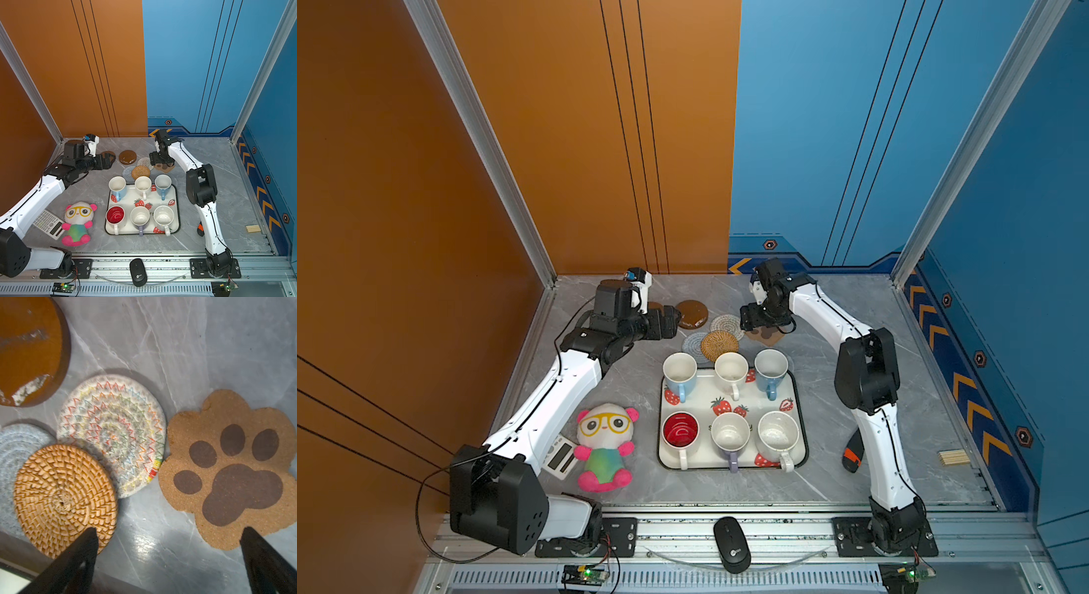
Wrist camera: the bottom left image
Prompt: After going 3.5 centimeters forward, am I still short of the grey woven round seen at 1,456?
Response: yes

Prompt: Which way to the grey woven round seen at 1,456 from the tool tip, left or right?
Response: left

